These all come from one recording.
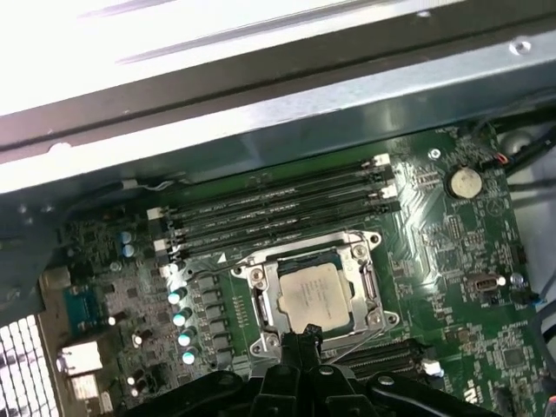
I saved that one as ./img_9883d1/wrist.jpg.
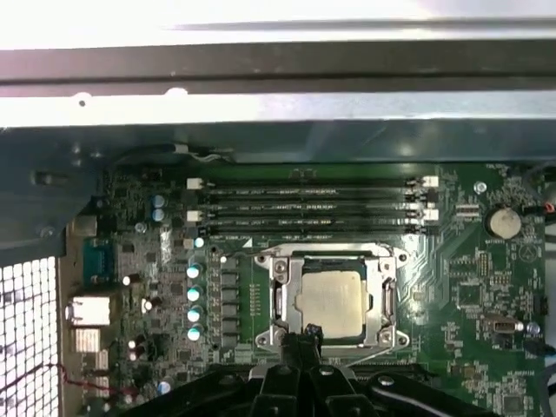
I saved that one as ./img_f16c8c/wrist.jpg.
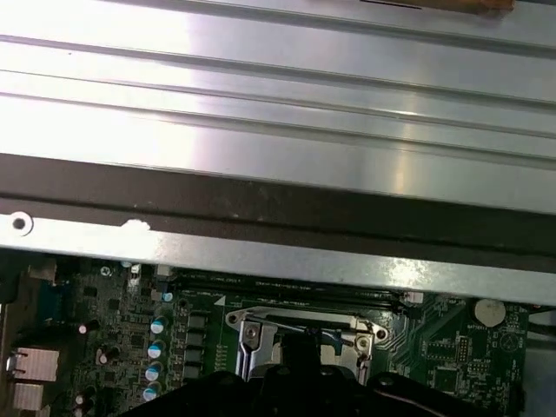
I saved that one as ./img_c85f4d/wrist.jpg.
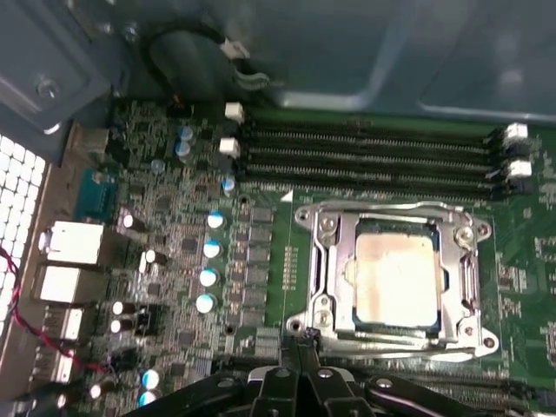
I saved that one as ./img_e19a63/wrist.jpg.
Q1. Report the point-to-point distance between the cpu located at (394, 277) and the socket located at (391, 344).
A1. around 3.2 cm

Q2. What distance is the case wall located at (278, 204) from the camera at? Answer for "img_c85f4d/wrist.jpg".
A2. around 6.7 cm

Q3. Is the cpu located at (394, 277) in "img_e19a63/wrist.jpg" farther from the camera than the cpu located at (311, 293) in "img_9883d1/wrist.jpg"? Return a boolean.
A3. false

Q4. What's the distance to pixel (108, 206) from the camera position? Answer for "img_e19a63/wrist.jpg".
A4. around 18.4 cm

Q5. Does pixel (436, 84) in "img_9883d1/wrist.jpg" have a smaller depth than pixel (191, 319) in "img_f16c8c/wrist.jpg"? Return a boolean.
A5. true

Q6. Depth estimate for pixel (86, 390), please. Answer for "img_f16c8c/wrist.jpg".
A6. around 22.1 cm

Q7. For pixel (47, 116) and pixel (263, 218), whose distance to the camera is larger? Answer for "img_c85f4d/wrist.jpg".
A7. pixel (47, 116)

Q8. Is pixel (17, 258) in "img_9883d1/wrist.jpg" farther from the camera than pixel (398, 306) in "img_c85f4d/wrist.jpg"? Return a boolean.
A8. false

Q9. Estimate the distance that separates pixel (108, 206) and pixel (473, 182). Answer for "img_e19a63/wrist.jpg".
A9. around 19.7 cm

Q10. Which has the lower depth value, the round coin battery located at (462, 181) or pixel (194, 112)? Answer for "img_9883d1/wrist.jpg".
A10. pixel (194, 112)

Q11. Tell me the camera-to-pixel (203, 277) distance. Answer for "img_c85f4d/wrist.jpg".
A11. around 21.1 cm

